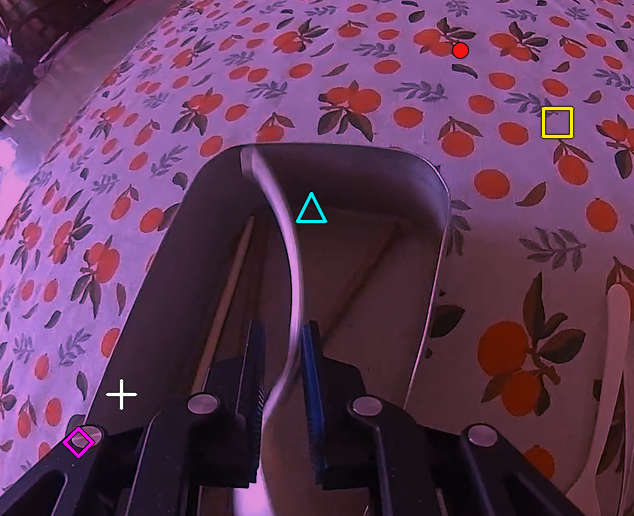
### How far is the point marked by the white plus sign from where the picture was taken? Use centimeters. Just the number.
14.7

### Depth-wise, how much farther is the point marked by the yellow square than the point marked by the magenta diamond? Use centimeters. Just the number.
14.1

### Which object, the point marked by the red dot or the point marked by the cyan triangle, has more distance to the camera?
point marked by the red dot

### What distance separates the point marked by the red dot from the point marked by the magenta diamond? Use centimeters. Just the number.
32.7

